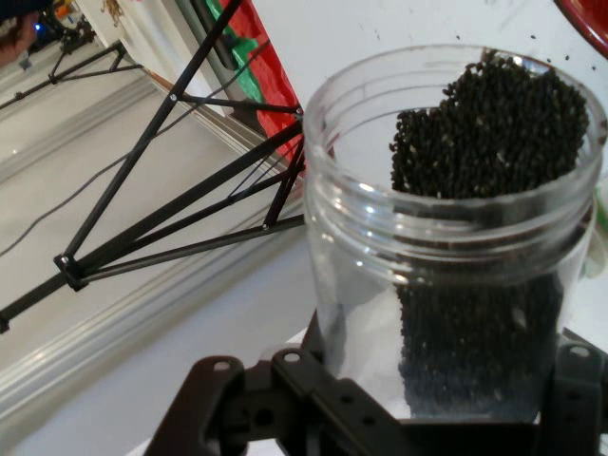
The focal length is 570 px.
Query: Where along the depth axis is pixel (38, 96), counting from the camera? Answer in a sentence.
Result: The estimated depth of pixel (38, 96) from the camera is 2.92 m.
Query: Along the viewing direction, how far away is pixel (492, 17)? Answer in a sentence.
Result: The distance between the lens and pixel (492, 17) is 0.34 m.
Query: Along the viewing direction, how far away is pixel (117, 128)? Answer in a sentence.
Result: Pixel (117, 128) is at a depth of 2.33 m.
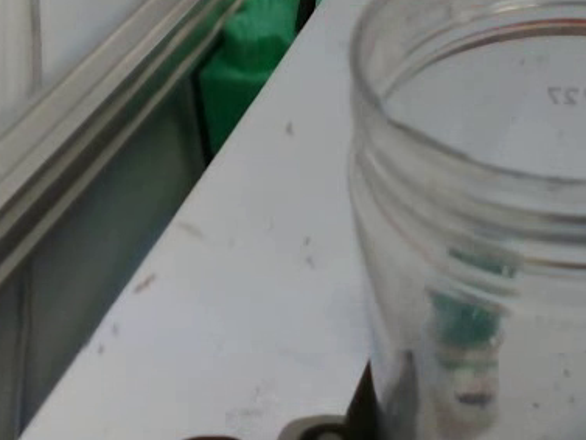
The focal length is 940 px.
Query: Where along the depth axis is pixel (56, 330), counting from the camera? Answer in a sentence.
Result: The estimated depth of pixel (56, 330) from the camera is 0.89 m.
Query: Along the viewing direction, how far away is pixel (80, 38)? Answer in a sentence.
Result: The distance between the lens and pixel (80, 38) is 0.85 m.
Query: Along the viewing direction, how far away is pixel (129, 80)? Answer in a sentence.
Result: Pixel (129, 80) is at a depth of 0.79 m.
